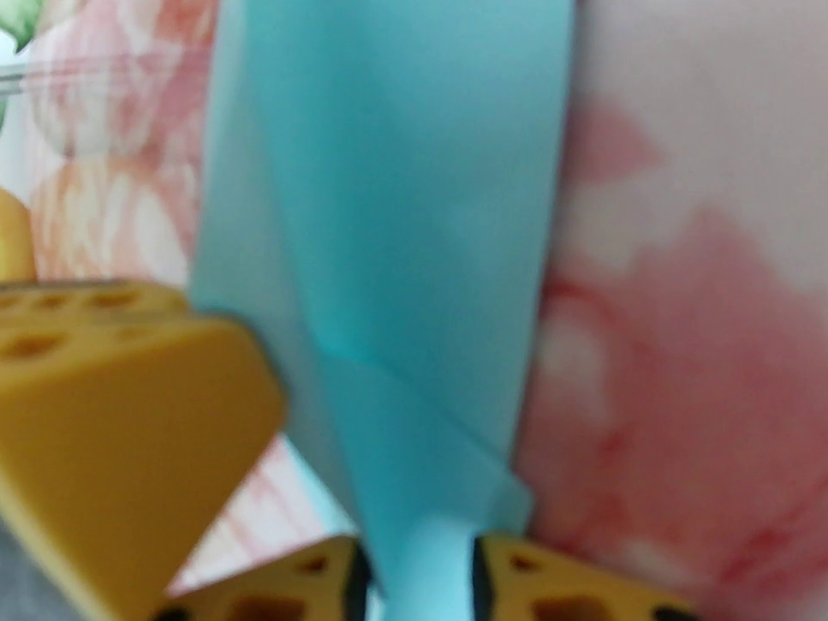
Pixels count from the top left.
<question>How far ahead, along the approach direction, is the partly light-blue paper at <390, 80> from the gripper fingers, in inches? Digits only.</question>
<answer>1.1</answer>
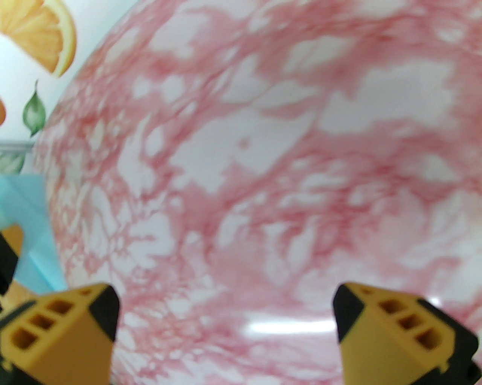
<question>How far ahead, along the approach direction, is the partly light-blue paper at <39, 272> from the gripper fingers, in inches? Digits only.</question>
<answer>3.4</answer>
